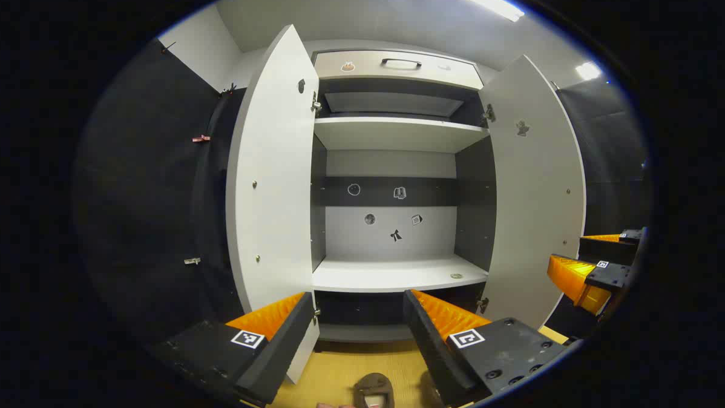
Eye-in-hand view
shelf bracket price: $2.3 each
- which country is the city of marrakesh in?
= marrakesh is in morocco.
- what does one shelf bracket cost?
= $2.3 each
- Please tell me the depth of the surface at (x=515, y=229) as seen from the camera. Answer in inches.
= 13
- Is the surface at (x=280, y=286) nearer the camera than the surface at (x=449, y=213) is?
= Yes.
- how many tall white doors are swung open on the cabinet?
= there are two.
- I need to know which is nearer the camera, the drawer seen at (x=400, y=64) or the surface at (x=267, y=252).
= surface at (x=267, y=252)
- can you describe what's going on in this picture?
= a tall white and dark grey cabinet stands open, with mostly empty shelves inside and a closed drawer at the top. orange and black gripper parts with square printed markers show up near the bottom and right, and dark coverings hang on both sides. the floor below is a yellowish wood color.
- Camera distance of the small round disc seen at (x=455, y=276), in inches?
= 17
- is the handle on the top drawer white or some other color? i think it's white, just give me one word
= black
